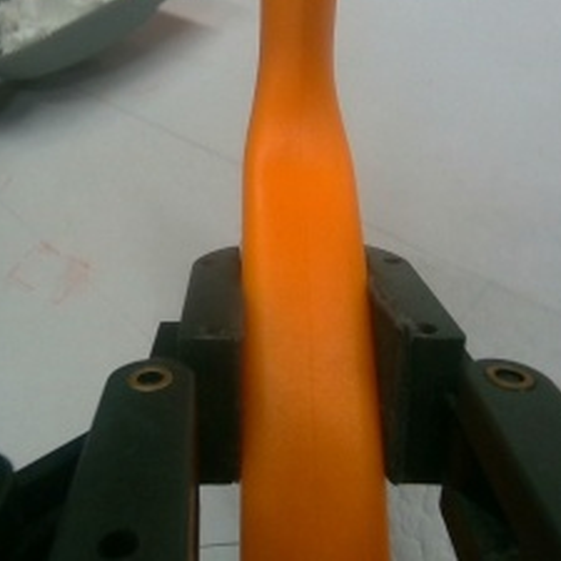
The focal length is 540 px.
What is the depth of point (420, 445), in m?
0.078
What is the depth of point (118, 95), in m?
0.348
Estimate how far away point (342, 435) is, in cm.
7.9
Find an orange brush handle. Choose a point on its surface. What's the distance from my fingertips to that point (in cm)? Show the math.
Where the fingertips would meet: pixel (291, 292), depth ≈ 11.2 cm
Orange brush handle: pixel (312, 472), depth ≈ 7.7 cm
Ahead = object depth - fingertip depth = 7.7 - 11.2 = -3.5 cm
Right of the fingertips ≈ 0.0 cm
Down from the fingertips ≈ 2.3 cm
Straight-line distance = √(ahead² + right² + down²) = √((-3.5)² + 0.0² + 2.3²) = 4.2 cm
